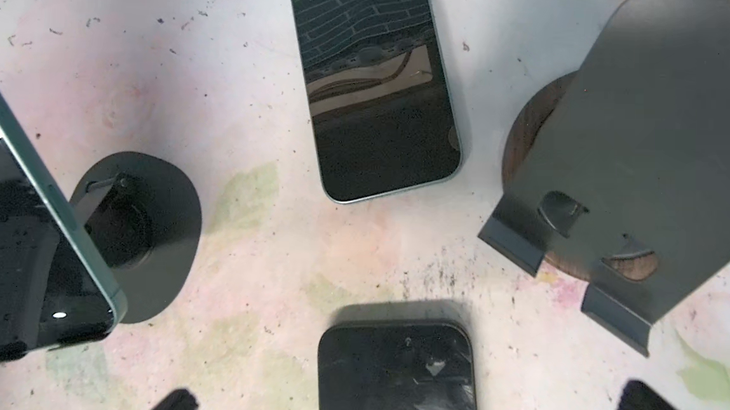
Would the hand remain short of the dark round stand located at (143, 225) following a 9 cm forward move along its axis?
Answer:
yes
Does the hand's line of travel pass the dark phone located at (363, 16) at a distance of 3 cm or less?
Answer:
no
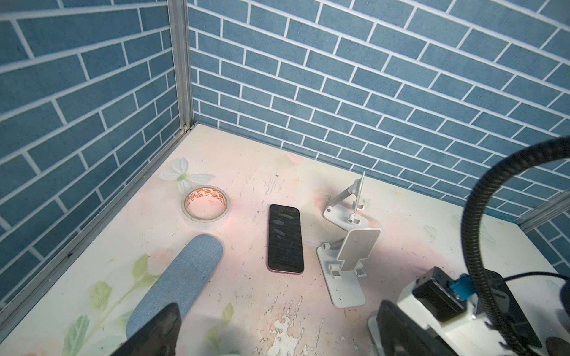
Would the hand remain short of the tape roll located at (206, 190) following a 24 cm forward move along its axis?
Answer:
yes
